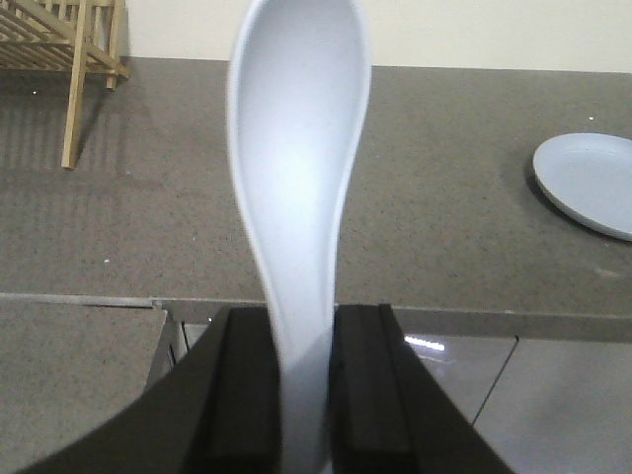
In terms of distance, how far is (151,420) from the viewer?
0.07 m

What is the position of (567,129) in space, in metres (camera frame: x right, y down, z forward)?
(0.437, -0.147, 0.817)

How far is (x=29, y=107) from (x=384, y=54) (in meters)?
0.66

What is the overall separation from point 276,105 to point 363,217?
21.28 inches

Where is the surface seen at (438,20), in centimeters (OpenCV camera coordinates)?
(25.5, -37.4, 92.8)

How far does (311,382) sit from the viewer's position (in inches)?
3.94

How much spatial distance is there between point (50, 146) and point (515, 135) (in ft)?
2.41

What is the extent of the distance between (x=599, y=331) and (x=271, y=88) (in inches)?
22.99

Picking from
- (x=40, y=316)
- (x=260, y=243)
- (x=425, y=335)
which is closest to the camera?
(x=260, y=243)

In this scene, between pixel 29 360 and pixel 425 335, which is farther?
pixel 425 335

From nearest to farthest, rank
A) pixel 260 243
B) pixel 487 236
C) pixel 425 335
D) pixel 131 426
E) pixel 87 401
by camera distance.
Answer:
1. pixel 131 426
2. pixel 260 243
3. pixel 87 401
4. pixel 425 335
5. pixel 487 236

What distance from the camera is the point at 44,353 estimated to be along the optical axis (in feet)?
1.62

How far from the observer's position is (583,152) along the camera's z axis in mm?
739

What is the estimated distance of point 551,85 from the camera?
93.7 centimetres

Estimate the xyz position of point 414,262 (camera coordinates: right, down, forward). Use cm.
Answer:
(13.3, 5.4, 59.1)

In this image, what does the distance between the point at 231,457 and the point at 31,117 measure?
0.88 metres

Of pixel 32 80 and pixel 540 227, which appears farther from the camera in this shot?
pixel 32 80

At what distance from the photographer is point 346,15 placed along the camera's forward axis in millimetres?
111

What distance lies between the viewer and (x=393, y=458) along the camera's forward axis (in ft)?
0.23

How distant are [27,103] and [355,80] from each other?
88.5 centimetres

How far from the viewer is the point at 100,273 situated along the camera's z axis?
566 millimetres

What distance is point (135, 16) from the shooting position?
93.4 cm

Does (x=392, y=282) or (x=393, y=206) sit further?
(x=393, y=206)
